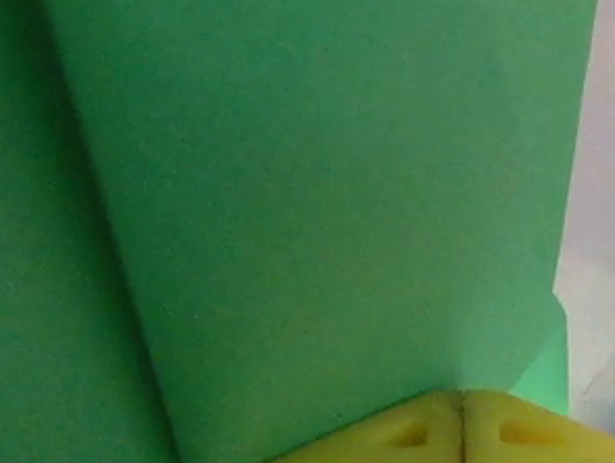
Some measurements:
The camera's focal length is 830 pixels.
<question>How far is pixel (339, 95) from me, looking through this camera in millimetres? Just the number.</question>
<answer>70</answer>
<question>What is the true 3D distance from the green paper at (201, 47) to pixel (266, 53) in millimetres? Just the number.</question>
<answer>6</answer>
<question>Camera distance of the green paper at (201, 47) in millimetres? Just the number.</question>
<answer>59</answer>
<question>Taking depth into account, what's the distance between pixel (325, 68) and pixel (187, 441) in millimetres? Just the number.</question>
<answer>32</answer>
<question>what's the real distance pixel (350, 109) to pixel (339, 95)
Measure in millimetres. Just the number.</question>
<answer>2</answer>
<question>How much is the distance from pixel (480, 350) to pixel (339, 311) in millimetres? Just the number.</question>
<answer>27</answer>
